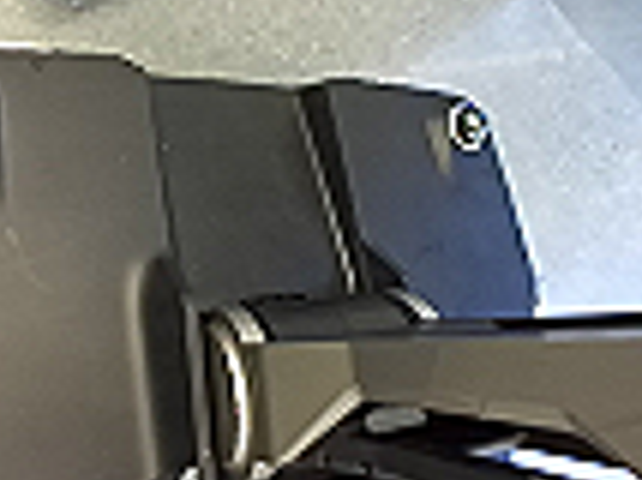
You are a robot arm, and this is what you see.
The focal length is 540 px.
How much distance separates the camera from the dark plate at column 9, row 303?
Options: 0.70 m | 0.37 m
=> 0.37 m
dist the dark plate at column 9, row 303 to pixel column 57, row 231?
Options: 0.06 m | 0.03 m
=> 0.06 m
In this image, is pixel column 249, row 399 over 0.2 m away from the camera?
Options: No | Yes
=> Yes
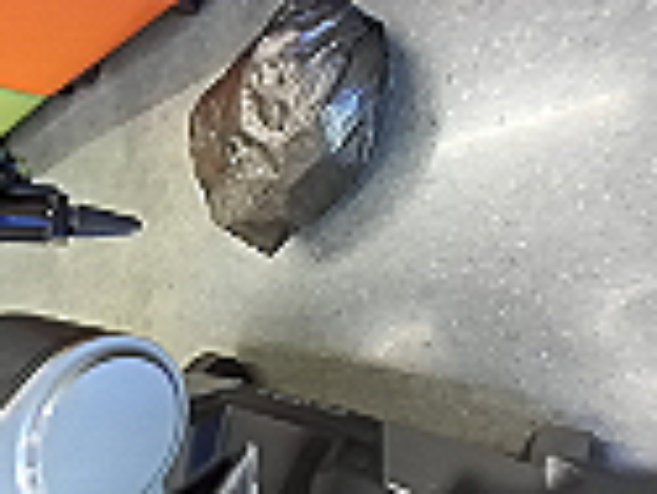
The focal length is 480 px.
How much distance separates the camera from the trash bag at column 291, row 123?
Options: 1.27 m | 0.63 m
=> 0.63 m
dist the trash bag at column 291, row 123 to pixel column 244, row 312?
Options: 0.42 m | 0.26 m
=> 0.42 m
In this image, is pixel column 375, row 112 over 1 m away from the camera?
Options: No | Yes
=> No
